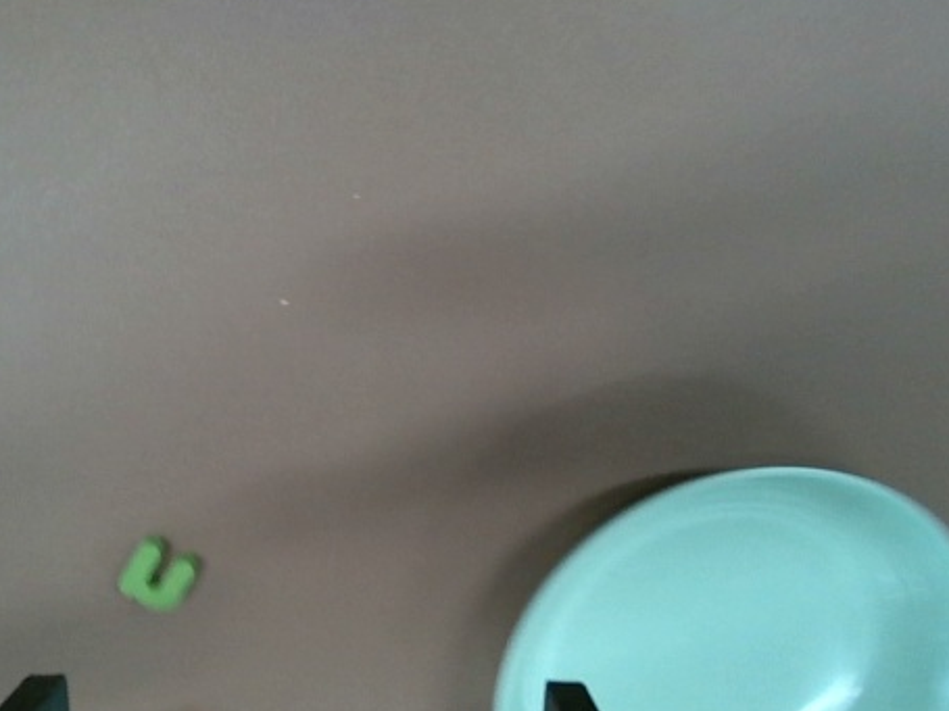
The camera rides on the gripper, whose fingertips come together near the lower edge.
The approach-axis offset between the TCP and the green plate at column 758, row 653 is 16.0 cm.
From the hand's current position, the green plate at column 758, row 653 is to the right.
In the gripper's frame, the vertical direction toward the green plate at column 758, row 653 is down.
